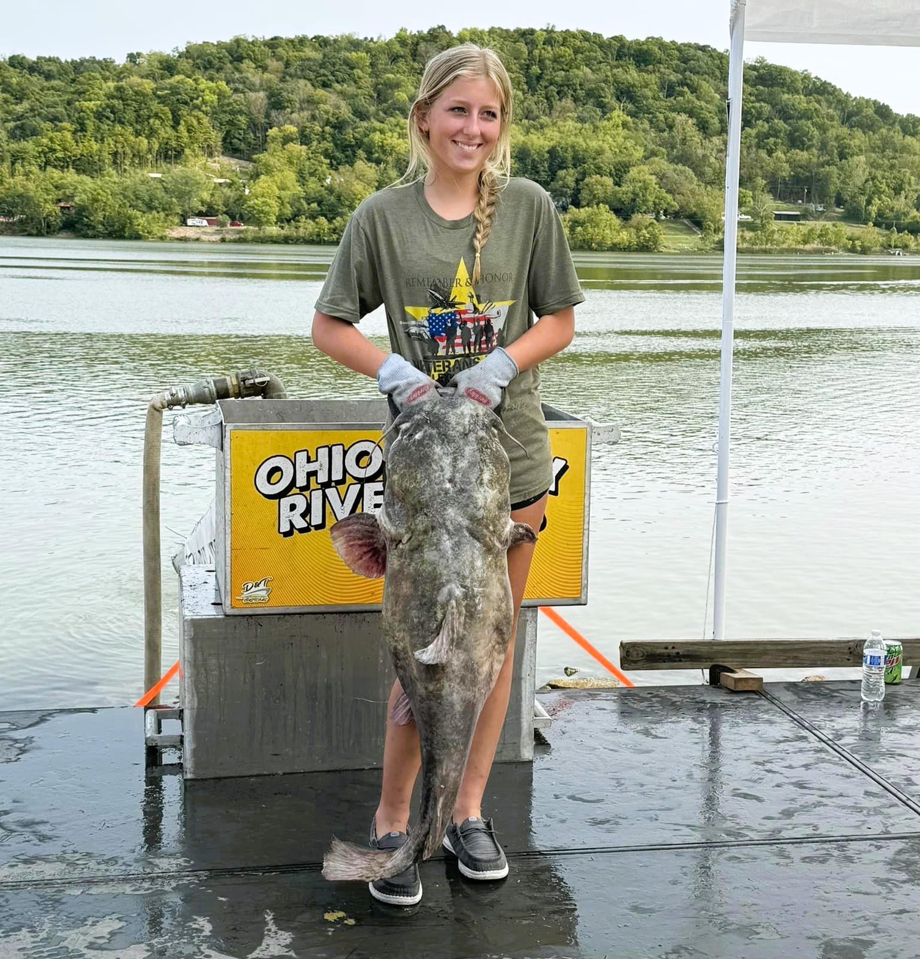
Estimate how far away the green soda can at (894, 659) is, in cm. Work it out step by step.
Edge pixels: (894, 640), (893, 685)
Physical span ≈ 17.5 cm
Span in pixels = √((894 - 893)² + (685 - 640)²) = 45 px
Focal length ≈ 1190 px
Depth = focal length · physical span / span in pixels = 1190 · 17.5 / 45 = 462.8 cm
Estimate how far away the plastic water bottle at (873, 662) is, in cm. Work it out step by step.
Edge pixels: (875, 630), (872, 703)
Physical span ≈ 27.3 cm
Span in pixels = √((875 - 872)² + (703 - 630)²) = 73 px
Depth = focal length · physical span / span in pixels = 1190 · 27.3 / 73 = 445.0 cm
